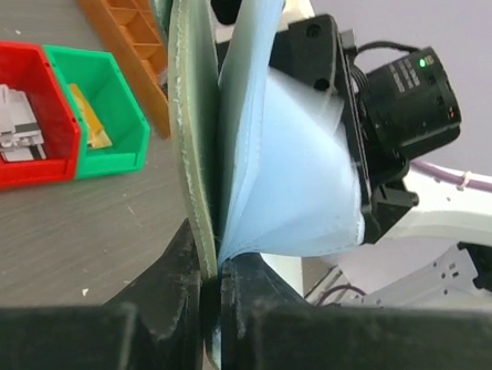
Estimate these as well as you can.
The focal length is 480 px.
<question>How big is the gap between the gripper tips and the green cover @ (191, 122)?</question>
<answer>5.6 cm</answer>
